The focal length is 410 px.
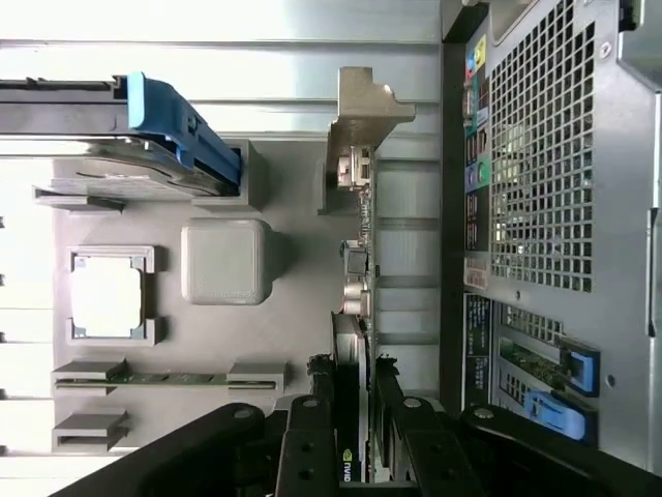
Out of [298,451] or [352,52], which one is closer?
[298,451]

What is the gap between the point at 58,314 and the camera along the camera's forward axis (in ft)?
0.904

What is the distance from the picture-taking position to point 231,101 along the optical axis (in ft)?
0.915

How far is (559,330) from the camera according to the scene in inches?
6.24

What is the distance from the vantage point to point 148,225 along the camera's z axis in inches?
10.79

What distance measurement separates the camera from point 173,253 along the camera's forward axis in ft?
0.900

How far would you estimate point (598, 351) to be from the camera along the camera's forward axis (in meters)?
0.134

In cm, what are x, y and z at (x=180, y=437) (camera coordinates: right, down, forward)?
(-3.3, 4.1, 8.9)

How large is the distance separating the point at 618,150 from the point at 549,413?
0.096 metres

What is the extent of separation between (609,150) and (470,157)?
12.8 centimetres

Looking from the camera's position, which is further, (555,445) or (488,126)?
(488,126)

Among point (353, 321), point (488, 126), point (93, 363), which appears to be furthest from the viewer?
point (93, 363)

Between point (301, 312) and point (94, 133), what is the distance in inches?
7.05

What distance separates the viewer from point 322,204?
0.235 m

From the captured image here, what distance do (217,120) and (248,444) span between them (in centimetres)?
23.7

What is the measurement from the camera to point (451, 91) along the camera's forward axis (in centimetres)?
26.2

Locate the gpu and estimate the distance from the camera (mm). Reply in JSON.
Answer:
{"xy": [351, 343], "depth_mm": 146}

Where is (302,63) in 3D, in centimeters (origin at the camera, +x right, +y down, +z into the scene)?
(-1.9, -13.0, 27.8)
